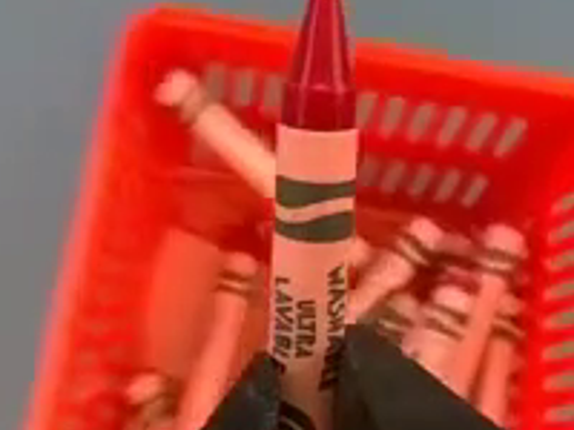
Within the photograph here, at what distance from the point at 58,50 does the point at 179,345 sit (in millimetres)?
92

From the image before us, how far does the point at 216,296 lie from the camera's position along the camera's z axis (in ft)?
0.764

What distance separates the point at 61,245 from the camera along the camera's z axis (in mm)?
240

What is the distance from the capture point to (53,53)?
10.14 inches

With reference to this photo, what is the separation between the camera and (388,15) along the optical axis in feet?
0.910

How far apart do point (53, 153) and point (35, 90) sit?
2.0 centimetres

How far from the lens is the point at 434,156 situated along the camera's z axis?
0.228 meters

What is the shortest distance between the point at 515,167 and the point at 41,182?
0.121 m

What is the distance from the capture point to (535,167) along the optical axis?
22.6 centimetres

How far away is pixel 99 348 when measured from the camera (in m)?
0.199

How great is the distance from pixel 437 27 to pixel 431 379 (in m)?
0.202

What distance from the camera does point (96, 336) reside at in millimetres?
196

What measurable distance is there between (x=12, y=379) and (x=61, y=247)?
1.44 inches

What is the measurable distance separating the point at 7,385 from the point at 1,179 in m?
0.056

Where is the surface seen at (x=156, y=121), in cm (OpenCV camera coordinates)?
(-3.1, -2.2, 21.4)

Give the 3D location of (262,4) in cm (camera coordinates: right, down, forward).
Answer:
(-0.8, -6.2, 27.3)

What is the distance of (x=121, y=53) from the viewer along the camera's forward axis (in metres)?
0.198

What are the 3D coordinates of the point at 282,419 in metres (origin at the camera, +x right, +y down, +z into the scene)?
(-0.001, 0.020, 0.090)
